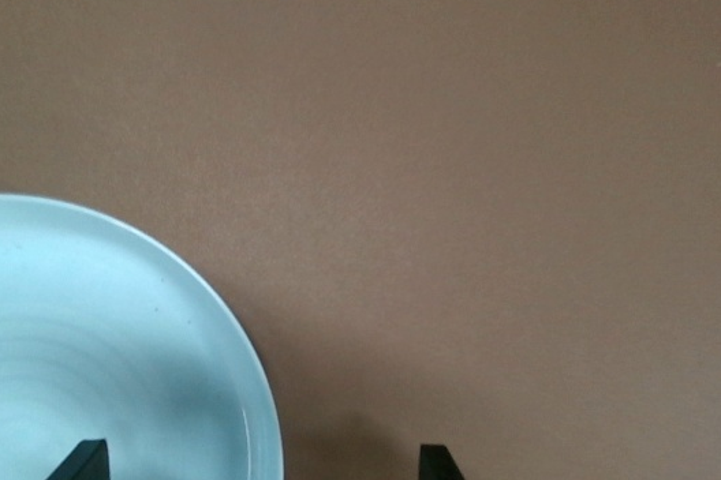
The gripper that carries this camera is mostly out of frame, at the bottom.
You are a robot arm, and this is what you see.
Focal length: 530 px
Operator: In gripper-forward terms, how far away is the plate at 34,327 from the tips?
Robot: 3.1 cm
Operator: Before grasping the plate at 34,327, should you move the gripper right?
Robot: No
